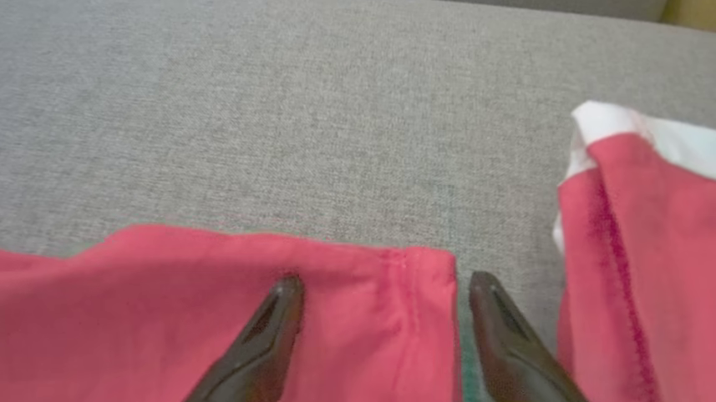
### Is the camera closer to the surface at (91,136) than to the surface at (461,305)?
nope

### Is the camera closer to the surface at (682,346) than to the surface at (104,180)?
yep

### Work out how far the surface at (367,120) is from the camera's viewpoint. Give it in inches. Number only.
5.9

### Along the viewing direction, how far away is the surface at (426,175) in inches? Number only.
5.4

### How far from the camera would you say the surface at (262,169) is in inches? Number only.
5.5

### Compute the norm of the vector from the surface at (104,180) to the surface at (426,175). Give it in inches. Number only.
4.1

